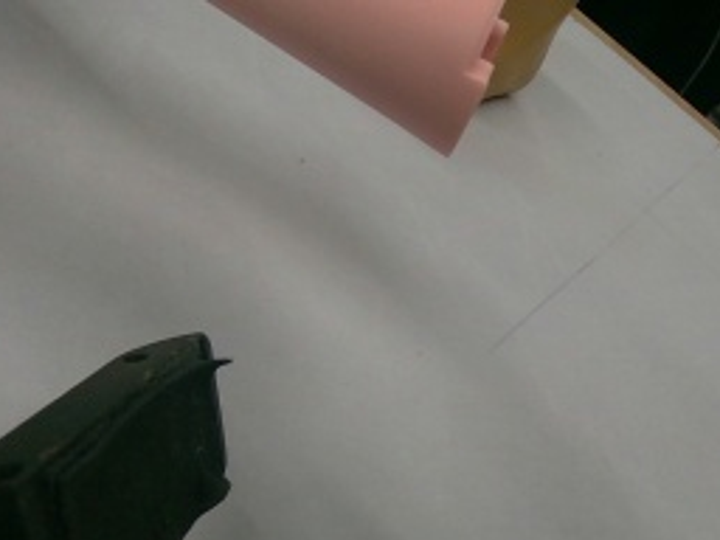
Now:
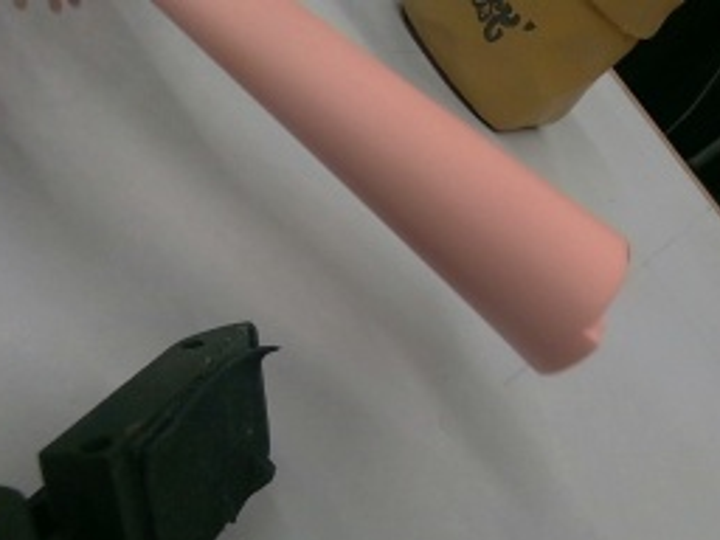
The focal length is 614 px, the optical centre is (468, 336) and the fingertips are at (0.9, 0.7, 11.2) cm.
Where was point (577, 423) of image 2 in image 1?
[579, 379]
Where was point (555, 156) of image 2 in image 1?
[532, 119]
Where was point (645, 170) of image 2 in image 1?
[637, 117]
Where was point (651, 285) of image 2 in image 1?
[654, 231]
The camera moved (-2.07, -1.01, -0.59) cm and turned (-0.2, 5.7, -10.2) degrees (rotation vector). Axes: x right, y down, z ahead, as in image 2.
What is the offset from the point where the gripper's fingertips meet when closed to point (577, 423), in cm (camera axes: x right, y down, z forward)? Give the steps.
Same point in image 1: (579, 379)
Lens distortion: small
With the camera's turn undone = (579, 379) rotated by (0.2, -5.7, 10.2) degrees = (508, 390)
Disparity in x = 508 - 577 = -69 px
Pixels from centre = 508 - 468 = 40 px
Depth = (focal length * move right - pixels from centre * move ahead) / disparity = (614 * (-2.07) - 40 * (-0.59)) / (-69) = (-1270.98 - (-23.6)) / (-69) = -1247.38 / (-69) = 18.1 cm
Right of the camera = (x - centre x) * depth / focal length = (577 - 468) * 18.1 / 614 = 3.2 cm
Down from the camera = (y - centre y) * depth / focal length = (423 - 336) * 18.1 / 614 = 2.6 cm
From the fingertips = (right, down, depth) - fingertips = (3.2, 2.6, 18.1) - (0.9, 0.7, 11.2) = (2.3, 1.9, 6.9) cm
Between the fingers? no
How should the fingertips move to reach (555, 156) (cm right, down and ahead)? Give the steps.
Same point in image 1: (532, 119)
Lens distortion: small
With the camera's turn undone = (532, 119) rotated by (0.2, -5.7, 10.2) degrees = (508, 128)
Disparity in x = 508 - 555 = -47 px
Pixels from centre = 508 - 468 = 40 px
Depth = (focal length * move right - pixels from centre * move ahead) / disparity = (614 * (-2.07) - 40 * (-0.59)) / (-47) = (-1270.98 - (-23.6)) / (-47) = -1247.38 / (-47) = 26.5 cm
Right of the camera = (x - centre x) * depth / focal length = (555 - 468) * 26.5 / 614 = 3.8 cm
Down from the camera = (y - centre y) * depth / focal length = (156 - 336) * 26.5 / 614 = -7.8 cm
From the fingertips = (right, down, depth) - fingertips = (3.8, -7.8, 26.5) - (0.9, 0.7, 11.2) = (2.9, -8.5, 15.3) cm
Between the fingers? no
